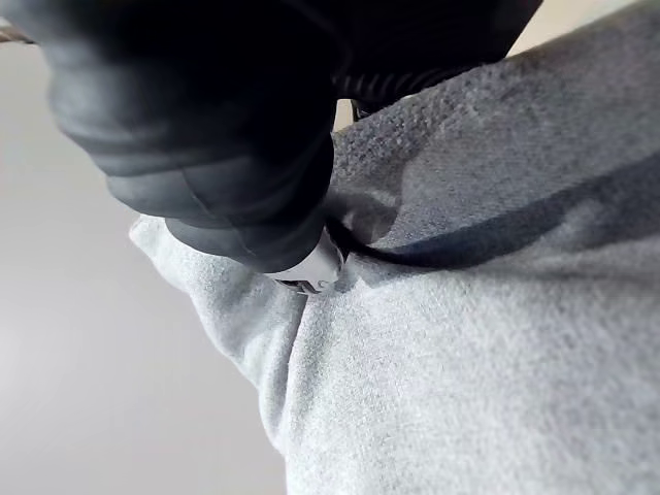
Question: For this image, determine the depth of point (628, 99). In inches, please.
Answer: 3.4

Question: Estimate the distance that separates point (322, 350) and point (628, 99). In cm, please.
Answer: 12.5

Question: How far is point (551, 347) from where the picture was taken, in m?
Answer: 0.081

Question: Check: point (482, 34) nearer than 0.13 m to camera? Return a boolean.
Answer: true

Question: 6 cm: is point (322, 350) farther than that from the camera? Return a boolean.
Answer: true

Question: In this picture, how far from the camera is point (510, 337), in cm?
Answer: 8.7

